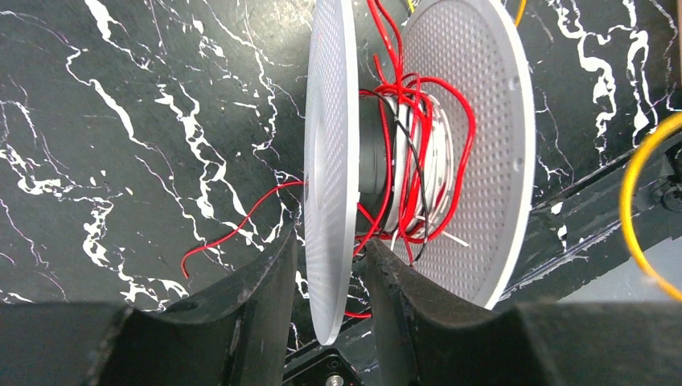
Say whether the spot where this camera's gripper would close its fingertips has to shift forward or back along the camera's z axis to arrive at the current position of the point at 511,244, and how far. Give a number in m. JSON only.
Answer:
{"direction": "back", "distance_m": 0.021}

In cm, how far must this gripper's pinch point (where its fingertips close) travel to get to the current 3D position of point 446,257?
6.2

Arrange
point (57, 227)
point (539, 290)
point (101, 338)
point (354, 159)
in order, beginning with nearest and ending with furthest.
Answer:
point (101, 338) < point (354, 159) < point (57, 227) < point (539, 290)

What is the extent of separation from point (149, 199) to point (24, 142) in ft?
0.33

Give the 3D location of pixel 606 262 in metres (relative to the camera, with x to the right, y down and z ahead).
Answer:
(0.315, 0.076, 0.397)

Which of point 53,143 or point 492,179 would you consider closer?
point 492,179

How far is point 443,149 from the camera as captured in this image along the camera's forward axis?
0.552 ft

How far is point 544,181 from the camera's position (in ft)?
1.15

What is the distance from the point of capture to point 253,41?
0.27 metres

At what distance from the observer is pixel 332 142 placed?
13.0 cm

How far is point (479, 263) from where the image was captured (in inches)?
5.77

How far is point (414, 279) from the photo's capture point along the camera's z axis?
92mm

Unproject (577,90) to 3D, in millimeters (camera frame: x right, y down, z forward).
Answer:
(228, -99, 323)

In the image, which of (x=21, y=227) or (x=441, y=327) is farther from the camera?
(x=21, y=227)

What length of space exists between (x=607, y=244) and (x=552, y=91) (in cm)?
19.7

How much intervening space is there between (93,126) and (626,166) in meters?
0.50

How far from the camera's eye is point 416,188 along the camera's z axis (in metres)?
0.17

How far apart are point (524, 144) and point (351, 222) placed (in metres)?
0.07

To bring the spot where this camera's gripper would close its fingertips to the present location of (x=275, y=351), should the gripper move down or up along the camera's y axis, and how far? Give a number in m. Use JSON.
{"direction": "down", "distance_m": 0.026}

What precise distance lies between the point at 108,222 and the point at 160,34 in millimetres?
163

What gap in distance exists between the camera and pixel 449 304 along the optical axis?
7.3 cm

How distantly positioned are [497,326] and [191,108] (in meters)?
0.29

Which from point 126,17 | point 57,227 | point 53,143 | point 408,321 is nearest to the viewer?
point 408,321

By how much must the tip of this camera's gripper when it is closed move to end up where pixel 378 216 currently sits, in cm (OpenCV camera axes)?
(2.4, -0.7, 2.7)

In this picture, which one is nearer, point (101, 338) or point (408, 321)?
point (101, 338)

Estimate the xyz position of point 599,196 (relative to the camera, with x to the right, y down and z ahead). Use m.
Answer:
(0.283, 0.000, 0.368)

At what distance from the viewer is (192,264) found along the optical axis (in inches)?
12.79
